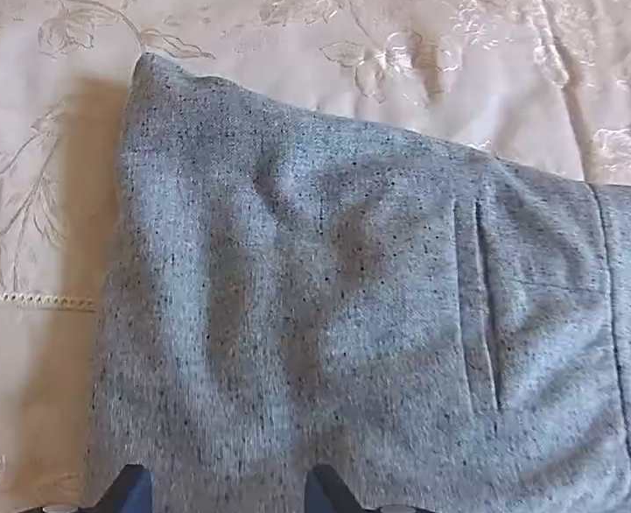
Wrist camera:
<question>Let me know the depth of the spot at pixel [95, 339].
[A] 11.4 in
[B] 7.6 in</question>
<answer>A</answer>
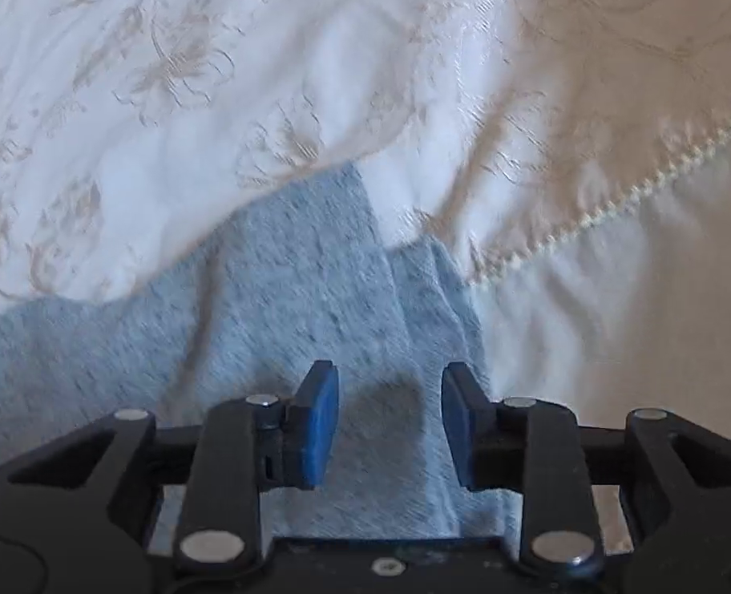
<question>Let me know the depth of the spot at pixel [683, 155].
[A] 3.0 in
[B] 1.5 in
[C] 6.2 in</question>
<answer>C</answer>
